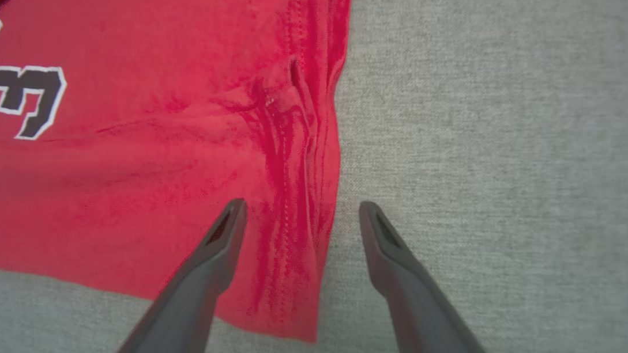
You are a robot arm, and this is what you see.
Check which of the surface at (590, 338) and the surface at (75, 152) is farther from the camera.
The surface at (75, 152)
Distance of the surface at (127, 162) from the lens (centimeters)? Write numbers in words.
Twelve centimetres
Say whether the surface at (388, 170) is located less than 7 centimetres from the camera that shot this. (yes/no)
No
